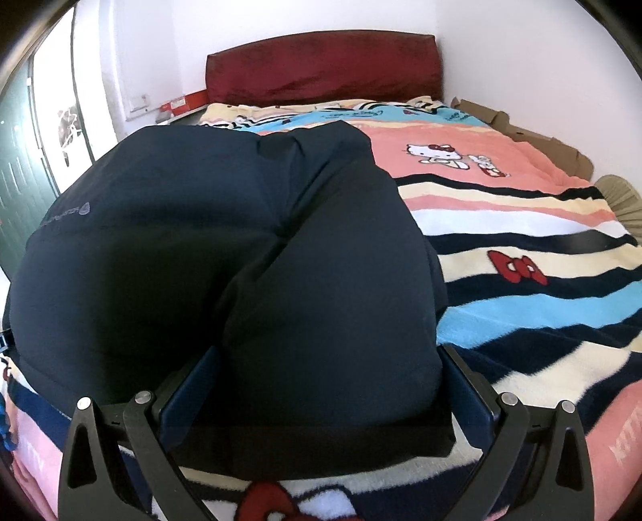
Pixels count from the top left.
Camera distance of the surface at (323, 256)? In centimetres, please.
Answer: about 10 cm
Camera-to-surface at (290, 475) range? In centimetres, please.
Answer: about 8 cm
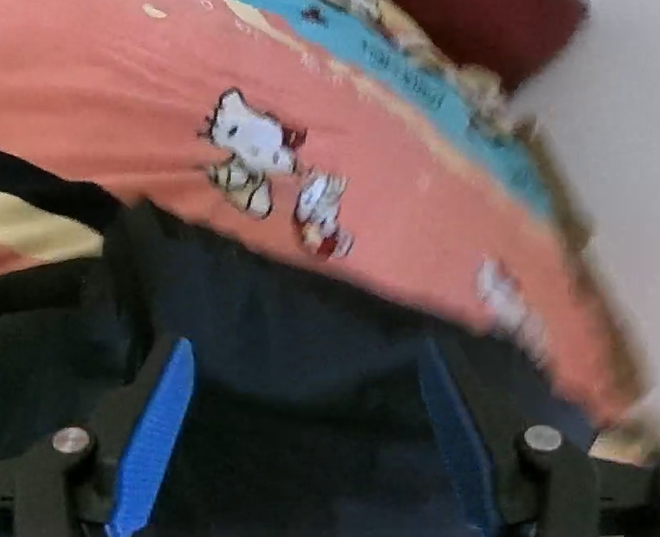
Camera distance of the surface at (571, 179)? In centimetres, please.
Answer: about 136 cm
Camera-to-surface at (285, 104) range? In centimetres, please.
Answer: about 66 cm
